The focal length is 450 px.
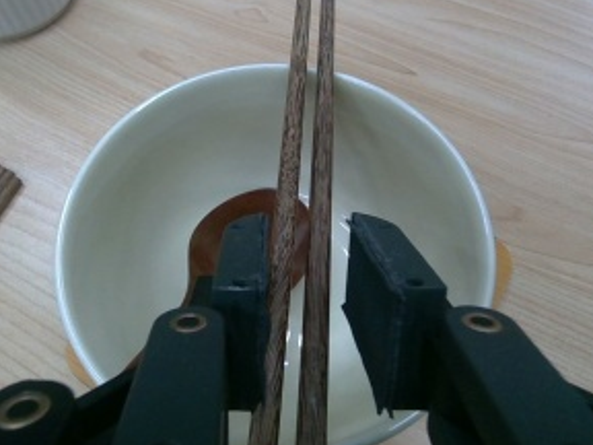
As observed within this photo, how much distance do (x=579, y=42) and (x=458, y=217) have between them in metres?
0.199

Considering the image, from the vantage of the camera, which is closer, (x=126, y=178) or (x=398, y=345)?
(x=398, y=345)

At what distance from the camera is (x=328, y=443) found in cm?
8.3

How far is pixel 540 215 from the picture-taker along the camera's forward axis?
0.692 ft

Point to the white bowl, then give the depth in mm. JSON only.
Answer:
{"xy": [145, 182], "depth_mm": 151}

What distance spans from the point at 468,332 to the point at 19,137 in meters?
0.231

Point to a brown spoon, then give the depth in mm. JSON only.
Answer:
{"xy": [206, 237], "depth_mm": 153}

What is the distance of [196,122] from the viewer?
6.11 inches

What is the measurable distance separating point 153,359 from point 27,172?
19.0 centimetres

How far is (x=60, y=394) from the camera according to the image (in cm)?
5.8

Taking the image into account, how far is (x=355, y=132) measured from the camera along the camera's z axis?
6.33 inches

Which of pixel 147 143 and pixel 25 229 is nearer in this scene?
pixel 147 143

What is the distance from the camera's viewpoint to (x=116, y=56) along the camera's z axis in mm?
246

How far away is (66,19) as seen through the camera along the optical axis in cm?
25.8

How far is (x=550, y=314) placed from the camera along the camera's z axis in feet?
0.621

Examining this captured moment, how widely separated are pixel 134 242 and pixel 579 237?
0.190 meters

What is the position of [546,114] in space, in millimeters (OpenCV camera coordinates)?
(129, -56, 239)

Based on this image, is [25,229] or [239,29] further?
[239,29]

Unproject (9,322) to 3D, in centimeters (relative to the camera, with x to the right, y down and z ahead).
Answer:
(-11.8, 4.1, 17.5)
